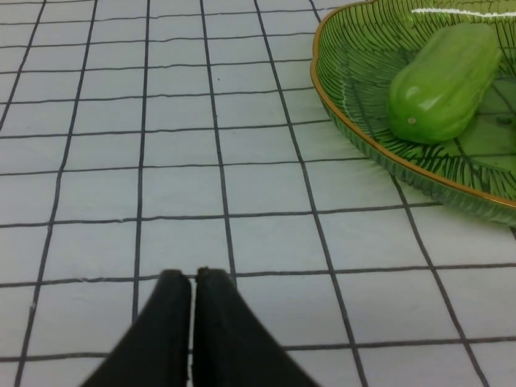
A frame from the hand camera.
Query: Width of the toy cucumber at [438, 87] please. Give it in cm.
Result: about 4.5 centimeters
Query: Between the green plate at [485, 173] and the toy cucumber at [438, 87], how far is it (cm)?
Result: about 5.5 centimeters
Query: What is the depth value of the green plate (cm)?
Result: about 31.2 centimeters
